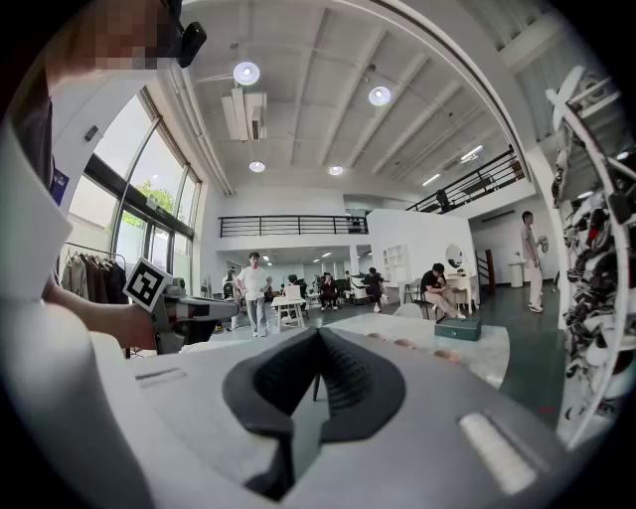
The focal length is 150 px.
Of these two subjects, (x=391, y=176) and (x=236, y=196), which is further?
(x=391, y=176)

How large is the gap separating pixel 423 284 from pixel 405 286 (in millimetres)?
1660

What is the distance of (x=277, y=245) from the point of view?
5.673 m

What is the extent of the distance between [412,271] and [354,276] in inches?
83.04

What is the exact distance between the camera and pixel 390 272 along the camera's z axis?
521.5cm

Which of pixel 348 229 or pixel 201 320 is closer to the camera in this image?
pixel 201 320

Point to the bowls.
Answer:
(402, 343)

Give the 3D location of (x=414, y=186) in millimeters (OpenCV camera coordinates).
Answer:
(5912, -4131, 7821)

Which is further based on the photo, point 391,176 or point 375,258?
point 391,176

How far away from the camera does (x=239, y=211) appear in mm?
5668

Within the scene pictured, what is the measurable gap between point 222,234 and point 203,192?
1.771m

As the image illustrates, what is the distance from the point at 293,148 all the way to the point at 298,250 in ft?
14.265

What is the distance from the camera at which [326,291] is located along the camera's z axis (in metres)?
5.095

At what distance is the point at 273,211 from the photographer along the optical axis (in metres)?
5.939

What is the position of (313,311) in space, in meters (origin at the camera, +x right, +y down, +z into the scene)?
(-0.176, 2.032, 5.036)

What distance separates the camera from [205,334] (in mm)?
216

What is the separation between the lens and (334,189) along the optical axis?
6.760 meters

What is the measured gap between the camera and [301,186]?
6.413 m
